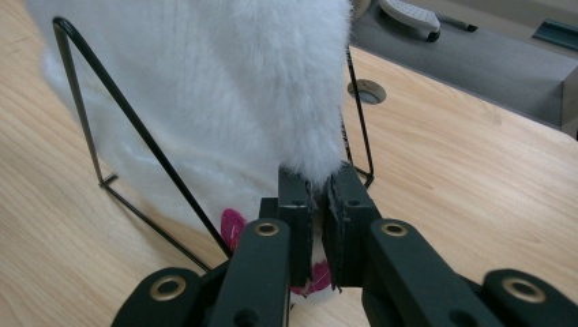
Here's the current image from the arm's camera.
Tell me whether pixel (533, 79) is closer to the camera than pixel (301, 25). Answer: no
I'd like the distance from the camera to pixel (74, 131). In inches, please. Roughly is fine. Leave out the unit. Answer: 12
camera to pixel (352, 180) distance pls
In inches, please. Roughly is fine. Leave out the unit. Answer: 4
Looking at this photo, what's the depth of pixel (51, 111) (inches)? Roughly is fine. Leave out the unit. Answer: 12
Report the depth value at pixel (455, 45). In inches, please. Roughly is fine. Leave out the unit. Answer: 65
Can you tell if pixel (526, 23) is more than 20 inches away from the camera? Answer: yes
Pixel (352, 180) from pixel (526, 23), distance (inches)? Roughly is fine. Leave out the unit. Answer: 54
